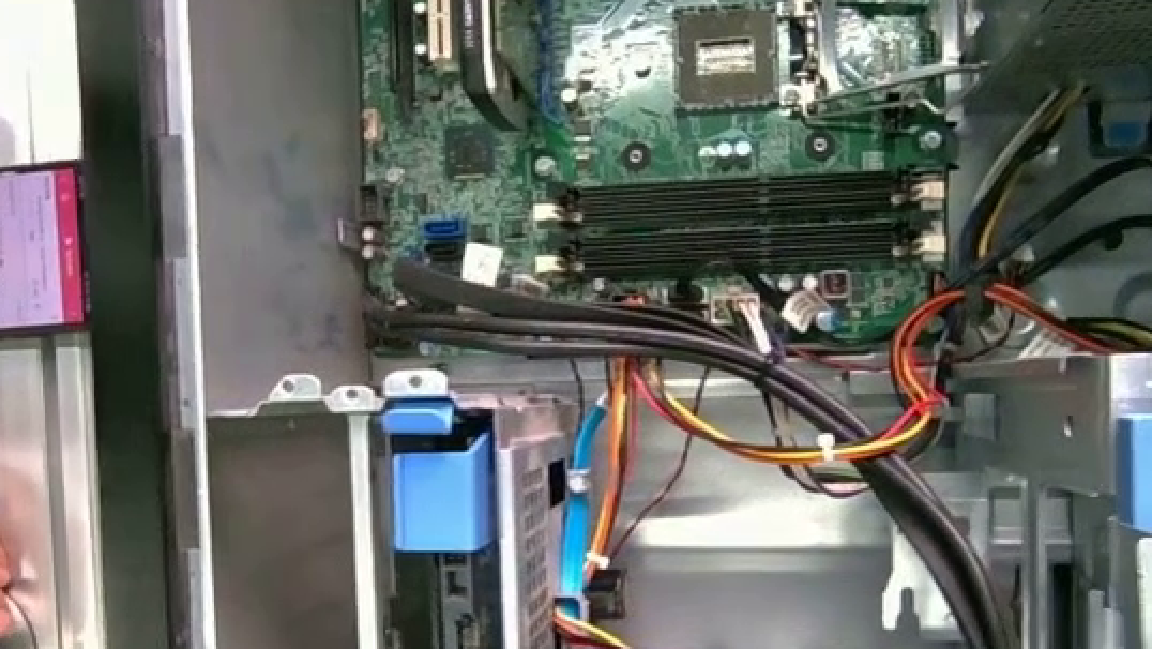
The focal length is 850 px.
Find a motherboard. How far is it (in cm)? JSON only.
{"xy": [671, 103], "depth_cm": 35.1}
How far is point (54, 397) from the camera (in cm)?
41.5
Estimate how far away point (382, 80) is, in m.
0.37
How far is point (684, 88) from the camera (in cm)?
34.8
